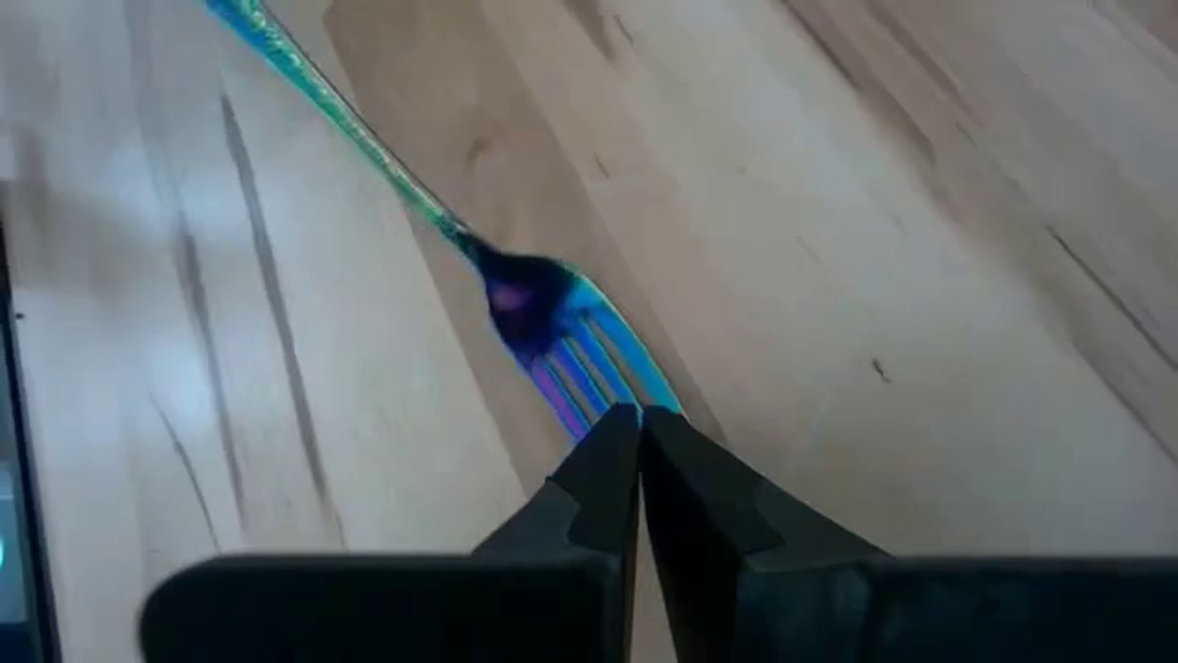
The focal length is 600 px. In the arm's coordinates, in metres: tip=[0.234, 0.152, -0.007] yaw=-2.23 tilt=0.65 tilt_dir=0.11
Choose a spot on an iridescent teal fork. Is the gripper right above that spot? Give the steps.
Iridescent teal fork: pixel (571, 339)
Spot straight below the gripper: (661, 428)
Offset right in the picture ~ -0.019 m
Offset up in the picture ~ 0.017 m
Picture right, in the arm's axes = (cos(yaw), sin(yaw)) = (cos(-2.23), sin(-2.23)) = (-0.612, -0.790)
Picture up, in the arm's axes = (-sin(yaw), cos(yaw)) = (0.790, -0.612)
Move = offset right * picture right + offset up * picture up = -0.019 * (-0.612, -0.790) + 0.017 * (0.790, -0.612) = (0.025, 0.005) m
New position = tip + move = (0.234, 0.152) + (0.025, 0.005) = (0.259, 0.157) m
Length of the move = sqrt(0.025**2 + 0.005**2) = 0.025 m
Lined up (within 0.02 m)? 0.025 >= 0.02, so no
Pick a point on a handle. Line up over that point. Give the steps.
Handle: pixel (260, 28)
Spot straight below the gripper: (661, 428)
Offset right in the picture ~ -0.134 m
Offset up in the picture ~ 0.120 m
Picture right, in the arm's axes = (cos(yaw), sin(yaw)) = (cos(-2.23), sin(-2.23)) = (-0.612, -0.790)
Picture up, in the arm's axes = (-sin(yaw), cos(yaw)) = (0.790, -0.612)
Move = offset right * picture right + offset up * picture up = -0.134 * (-0.612, -0.790) + 0.120 * (0.790, -0.612) = (0.177, 0.032) m
New position = tip + move = (0.234, 0.152) + (0.177, 0.032) = (0.411, 0.184) m
Length of the move = sqrt(0.177**2 + 0.032**2) = 0.180 m
Lined up before the move (within 0.02 m)? 0.180 >= 0.02, so no
